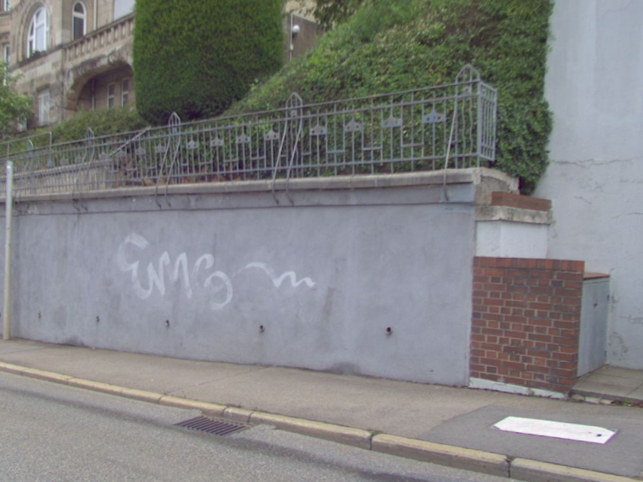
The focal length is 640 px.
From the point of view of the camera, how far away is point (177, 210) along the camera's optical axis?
33.4 feet

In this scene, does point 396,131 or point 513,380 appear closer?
point 513,380

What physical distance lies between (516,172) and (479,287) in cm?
174

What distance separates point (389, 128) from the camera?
873 cm

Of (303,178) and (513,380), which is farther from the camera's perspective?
(303,178)

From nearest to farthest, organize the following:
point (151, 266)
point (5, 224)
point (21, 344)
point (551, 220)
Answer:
point (551, 220), point (151, 266), point (21, 344), point (5, 224)

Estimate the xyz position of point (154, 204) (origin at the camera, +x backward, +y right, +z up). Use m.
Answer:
(-10.41, -2.76, 0.59)

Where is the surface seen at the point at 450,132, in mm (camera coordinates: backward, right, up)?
(-8277, 1530, 1282)

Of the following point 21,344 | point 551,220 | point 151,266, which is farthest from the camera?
point 21,344

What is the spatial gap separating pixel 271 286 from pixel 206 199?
1.72 metres

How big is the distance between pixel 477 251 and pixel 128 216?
239 inches

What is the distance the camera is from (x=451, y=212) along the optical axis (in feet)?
25.5

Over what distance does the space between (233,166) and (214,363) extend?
321 centimetres

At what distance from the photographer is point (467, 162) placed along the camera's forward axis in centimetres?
819

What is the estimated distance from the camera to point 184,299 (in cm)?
1007

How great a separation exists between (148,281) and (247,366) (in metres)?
2.57

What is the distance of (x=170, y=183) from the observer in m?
11.9

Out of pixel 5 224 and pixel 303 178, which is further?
pixel 5 224

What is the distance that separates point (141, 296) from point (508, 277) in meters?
6.01

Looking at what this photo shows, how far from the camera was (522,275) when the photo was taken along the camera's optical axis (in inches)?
287

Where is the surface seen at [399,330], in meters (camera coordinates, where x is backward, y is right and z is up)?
(-8.08, 0.93, -1.06)

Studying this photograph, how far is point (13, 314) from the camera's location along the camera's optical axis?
13.5 metres

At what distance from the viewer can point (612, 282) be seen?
8.22 m
